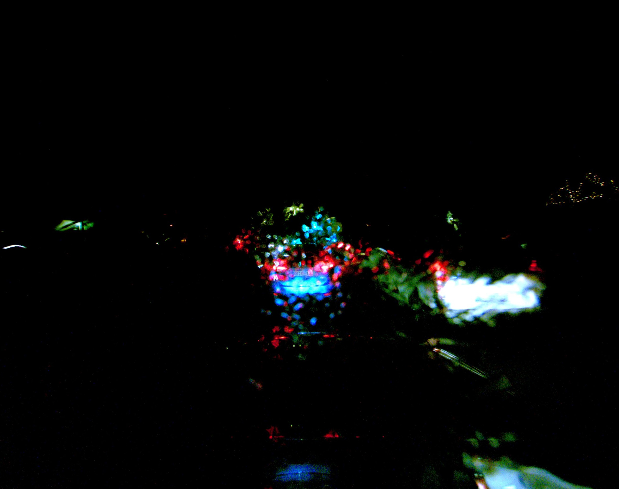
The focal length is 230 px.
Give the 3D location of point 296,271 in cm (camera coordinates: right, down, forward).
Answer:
(-41, 66, 538)

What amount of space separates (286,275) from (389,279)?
2593 millimetres

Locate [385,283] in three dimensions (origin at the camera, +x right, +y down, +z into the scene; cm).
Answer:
(193, 106, 621)

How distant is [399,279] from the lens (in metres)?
5.10

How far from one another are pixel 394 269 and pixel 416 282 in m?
1.65

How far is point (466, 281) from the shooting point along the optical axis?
11.7ft

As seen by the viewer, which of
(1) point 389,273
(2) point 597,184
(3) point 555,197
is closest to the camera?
(1) point 389,273

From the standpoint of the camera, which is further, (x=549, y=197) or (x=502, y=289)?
(x=549, y=197)

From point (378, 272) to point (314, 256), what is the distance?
246 centimetres

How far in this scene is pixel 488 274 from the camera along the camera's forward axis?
3.57 metres

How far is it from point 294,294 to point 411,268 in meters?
2.56

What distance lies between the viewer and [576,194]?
13666 millimetres

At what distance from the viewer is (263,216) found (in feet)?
45.7

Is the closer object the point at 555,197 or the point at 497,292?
the point at 497,292

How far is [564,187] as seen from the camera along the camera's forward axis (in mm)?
15004

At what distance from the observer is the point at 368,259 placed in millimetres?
15182

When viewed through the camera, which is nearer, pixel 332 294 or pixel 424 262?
pixel 424 262

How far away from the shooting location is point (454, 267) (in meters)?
3.62

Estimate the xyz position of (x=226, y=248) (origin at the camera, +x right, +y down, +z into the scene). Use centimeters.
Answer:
(-1134, 75, 3010)

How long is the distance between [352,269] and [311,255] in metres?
10.2

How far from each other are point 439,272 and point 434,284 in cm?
21

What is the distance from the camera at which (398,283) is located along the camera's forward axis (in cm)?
519

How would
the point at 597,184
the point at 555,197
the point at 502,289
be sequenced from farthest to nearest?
1. the point at 555,197
2. the point at 597,184
3. the point at 502,289
